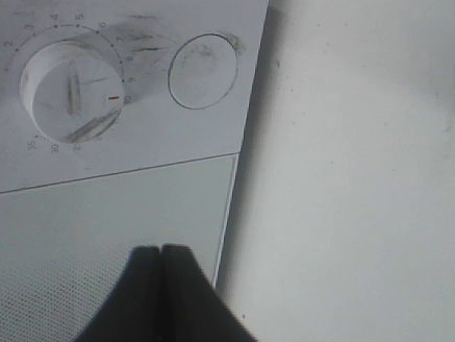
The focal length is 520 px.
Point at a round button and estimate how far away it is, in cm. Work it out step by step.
Position in the image: (202, 71)
Endpoints: (202, 34), (202, 108)
Apparent span = 108 - 34 = 74 px
Actual span ~ 3.5 cm
Depth = focal length * actual span / apparent span = 520 * 3.5 / 74 = 24.6 cm
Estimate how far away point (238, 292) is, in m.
0.316
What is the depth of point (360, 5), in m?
0.208
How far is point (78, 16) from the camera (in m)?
0.196
